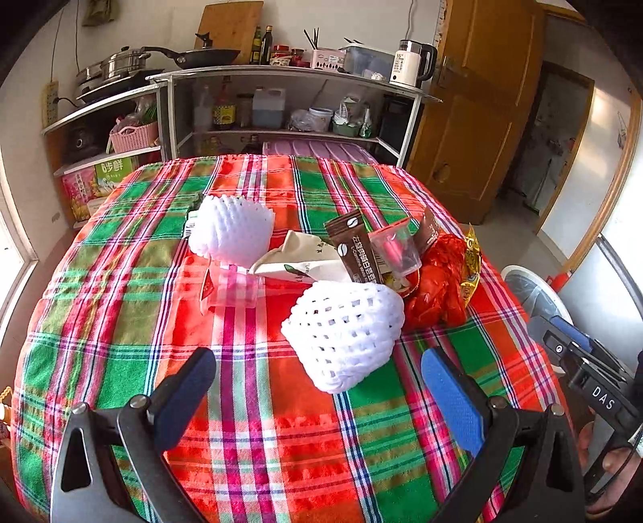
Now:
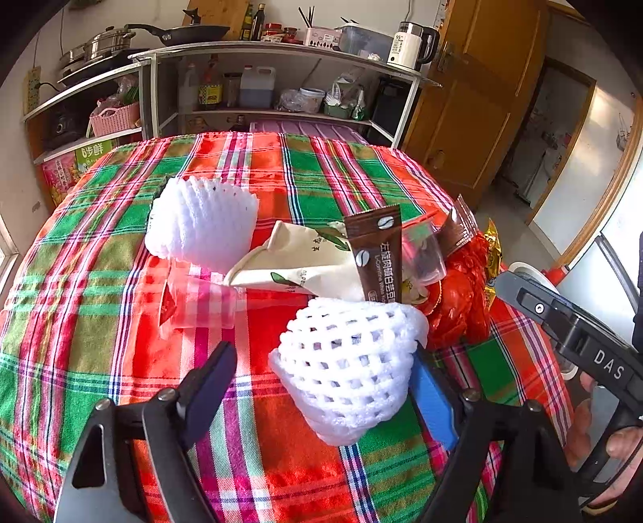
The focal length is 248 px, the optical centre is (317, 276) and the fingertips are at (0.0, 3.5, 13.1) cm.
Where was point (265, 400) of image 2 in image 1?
[277, 360]
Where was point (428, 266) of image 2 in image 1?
[407, 263]
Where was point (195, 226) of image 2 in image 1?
[228, 231]
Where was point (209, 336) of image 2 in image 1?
[236, 314]
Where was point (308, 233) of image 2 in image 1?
[313, 239]
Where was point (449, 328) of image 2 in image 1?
[424, 310]
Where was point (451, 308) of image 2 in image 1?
[426, 293]
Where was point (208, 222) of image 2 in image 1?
[238, 229]
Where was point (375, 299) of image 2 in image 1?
[359, 280]
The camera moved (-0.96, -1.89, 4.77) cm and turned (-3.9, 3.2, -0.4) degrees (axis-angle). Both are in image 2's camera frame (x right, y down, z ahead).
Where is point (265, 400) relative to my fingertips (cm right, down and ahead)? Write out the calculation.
Same point in image 1: (277, 360)
Lens distortion: too large to triangulate
Depth by eye ≈ 11.8 cm
Right of the camera ≈ -2.8 cm
Down from the camera ≈ 6.6 cm
Offset = (right, down, depth) - fingertips = (-2.8, 6.6, 11.8) - (0.0, 3.5, 13.1) = (-2.8, 3.1, -1.3) cm
Is that point where the fingertips would close? no
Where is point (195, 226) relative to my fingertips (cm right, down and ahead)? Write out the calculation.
Same point in image 1: (228, 231)
Lens distortion: too large to triangulate
Depth by eye ≈ 12.7 cm
Right of the camera ≈ -6.9 cm
Down from the camera ≈ -2.9 cm
Offset = (right, down, depth) - fingertips = (-6.9, -2.9, 12.7) - (0.0, 3.5, 13.1) = (-6.9, -6.4, -0.4) cm
Is that point where the fingertips would close? no
